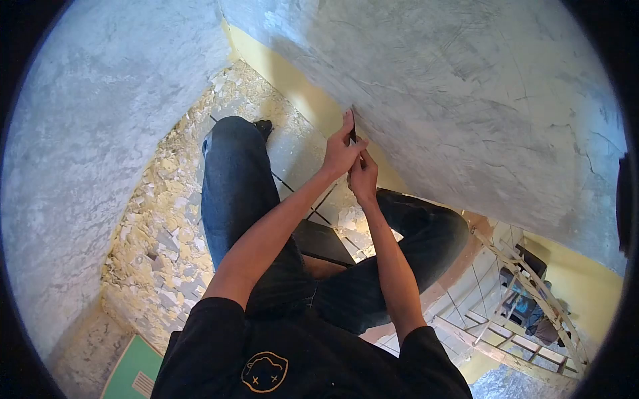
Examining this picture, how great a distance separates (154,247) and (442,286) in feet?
5.628

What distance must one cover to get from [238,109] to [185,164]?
1.089 feet

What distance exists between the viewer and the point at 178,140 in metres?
0.705

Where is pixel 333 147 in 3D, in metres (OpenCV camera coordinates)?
(0.028, -0.104, 0.401)

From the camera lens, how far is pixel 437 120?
0.241 m

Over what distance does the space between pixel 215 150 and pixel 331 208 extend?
26.05 inches

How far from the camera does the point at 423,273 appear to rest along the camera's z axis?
17.39 inches

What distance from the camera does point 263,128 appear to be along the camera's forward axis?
789 mm

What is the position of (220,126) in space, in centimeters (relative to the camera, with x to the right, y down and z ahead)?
(-15.5, -11.6, 28.4)

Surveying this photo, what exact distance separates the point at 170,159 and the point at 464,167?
3.245 feet

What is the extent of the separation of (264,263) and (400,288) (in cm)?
26.6

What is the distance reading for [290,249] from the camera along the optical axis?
0.444 metres

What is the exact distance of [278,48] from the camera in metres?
0.401

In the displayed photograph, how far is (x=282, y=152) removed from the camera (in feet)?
2.687

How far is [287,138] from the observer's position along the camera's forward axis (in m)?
0.816

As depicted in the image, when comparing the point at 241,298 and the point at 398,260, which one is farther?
the point at 398,260

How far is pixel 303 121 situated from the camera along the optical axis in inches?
32.05

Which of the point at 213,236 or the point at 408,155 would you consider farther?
the point at 408,155

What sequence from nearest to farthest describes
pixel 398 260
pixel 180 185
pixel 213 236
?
pixel 213 236, pixel 398 260, pixel 180 185

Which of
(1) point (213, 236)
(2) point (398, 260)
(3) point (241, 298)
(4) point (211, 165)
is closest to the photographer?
(3) point (241, 298)

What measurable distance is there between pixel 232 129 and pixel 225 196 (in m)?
0.105

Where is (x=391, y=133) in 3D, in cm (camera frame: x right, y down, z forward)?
(14.4, -13.2, 37.7)

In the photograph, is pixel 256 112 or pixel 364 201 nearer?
pixel 364 201
